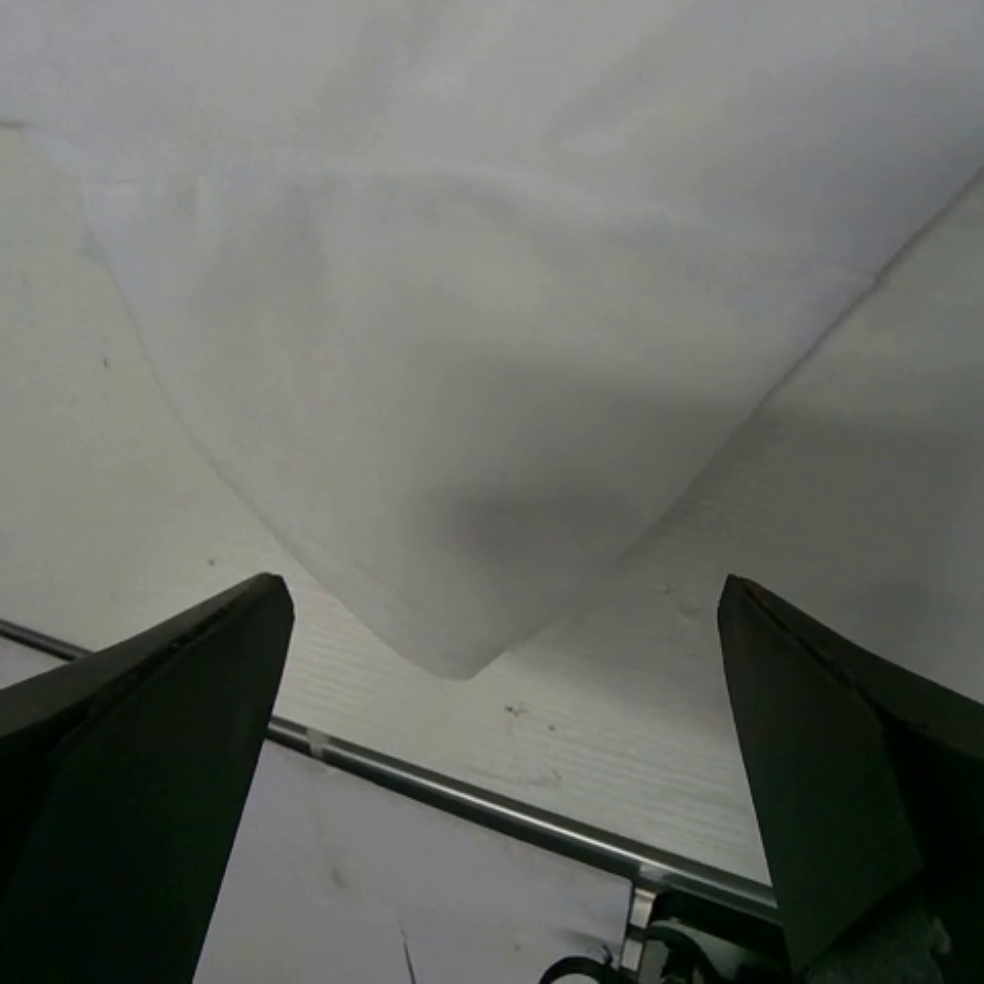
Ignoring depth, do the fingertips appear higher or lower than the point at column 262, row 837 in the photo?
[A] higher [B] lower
[A]
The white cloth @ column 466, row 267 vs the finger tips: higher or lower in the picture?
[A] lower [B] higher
[B]
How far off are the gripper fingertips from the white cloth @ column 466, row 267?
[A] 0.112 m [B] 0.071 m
[B]
